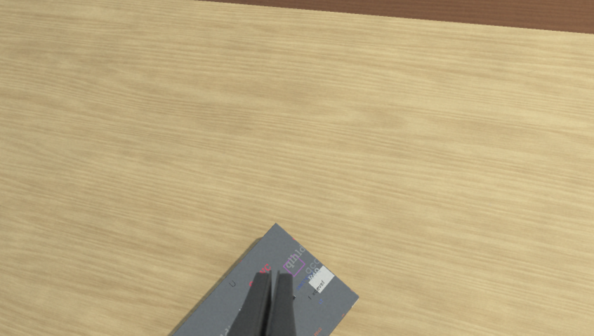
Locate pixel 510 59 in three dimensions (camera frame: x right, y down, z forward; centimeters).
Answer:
(23.2, -11.8, 40.3)

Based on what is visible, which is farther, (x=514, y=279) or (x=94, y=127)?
(x=94, y=127)

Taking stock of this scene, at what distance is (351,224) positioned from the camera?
353 millimetres

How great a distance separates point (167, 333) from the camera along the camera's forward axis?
33.6 centimetres

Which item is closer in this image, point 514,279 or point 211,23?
point 514,279

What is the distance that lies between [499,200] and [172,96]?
1.220 ft

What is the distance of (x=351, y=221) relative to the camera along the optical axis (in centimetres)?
35.4

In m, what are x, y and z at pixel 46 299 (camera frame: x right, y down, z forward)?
(-0.246, 0.129, 0.365)

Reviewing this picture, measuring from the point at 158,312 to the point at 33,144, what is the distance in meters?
0.269

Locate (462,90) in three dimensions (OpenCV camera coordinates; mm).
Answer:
(176, -82, 395)

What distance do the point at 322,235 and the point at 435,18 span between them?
1146 mm

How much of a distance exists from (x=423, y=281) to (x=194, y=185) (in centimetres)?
24.3

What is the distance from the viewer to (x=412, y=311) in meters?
0.316

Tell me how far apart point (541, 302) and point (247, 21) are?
43.6 cm

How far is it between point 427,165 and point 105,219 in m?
0.336

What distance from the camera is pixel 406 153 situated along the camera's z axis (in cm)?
37.5

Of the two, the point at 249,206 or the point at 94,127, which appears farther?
the point at 94,127

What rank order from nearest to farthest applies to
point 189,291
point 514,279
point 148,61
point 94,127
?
point 514,279 → point 189,291 → point 94,127 → point 148,61

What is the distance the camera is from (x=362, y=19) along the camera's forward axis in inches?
17.89

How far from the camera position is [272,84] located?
17.05 inches

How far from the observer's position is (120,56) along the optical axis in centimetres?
48.5

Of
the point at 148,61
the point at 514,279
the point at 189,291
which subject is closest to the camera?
the point at 514,279

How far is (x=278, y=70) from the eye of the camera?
440mm
